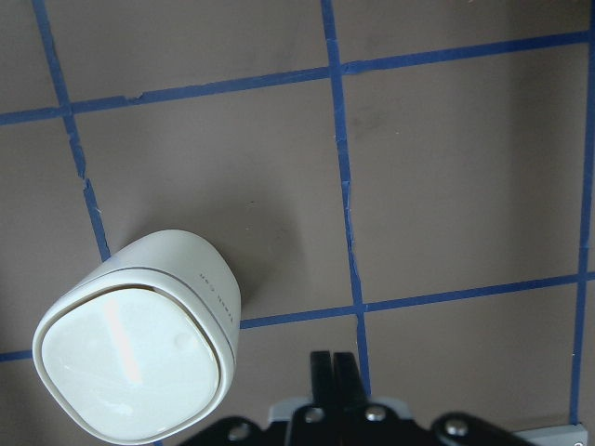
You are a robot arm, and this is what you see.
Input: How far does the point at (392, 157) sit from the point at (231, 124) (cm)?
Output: 15.3 centimeters
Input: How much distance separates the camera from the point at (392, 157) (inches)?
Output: 15.9 inches
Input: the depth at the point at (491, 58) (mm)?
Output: 382 millimeters
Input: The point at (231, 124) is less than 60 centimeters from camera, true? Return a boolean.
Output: true
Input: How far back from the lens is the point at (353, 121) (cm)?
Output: 39.2 centimeters
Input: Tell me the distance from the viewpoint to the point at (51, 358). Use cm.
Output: 29.5 centimeters
